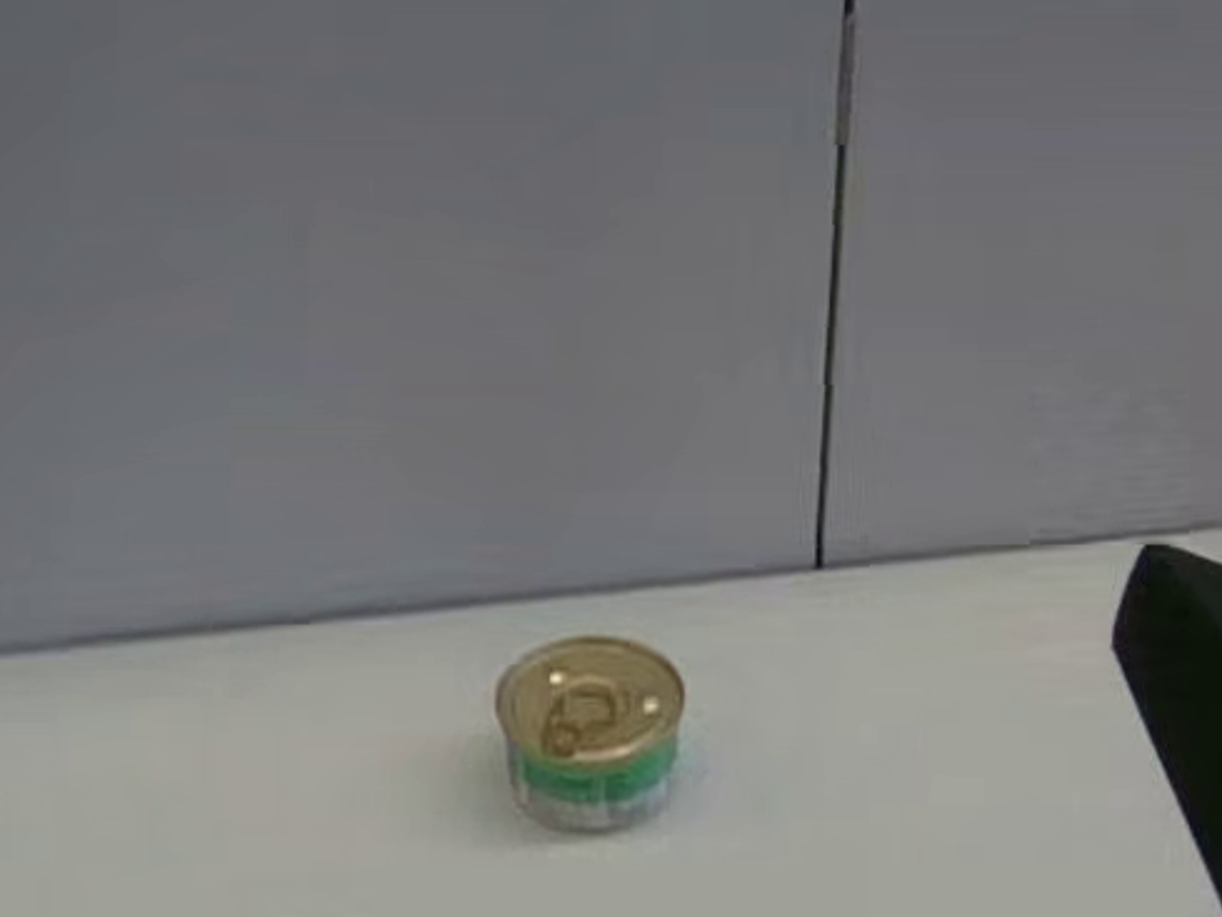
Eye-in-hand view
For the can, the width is 5.8 cm.
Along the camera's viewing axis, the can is 56.3 cm out.
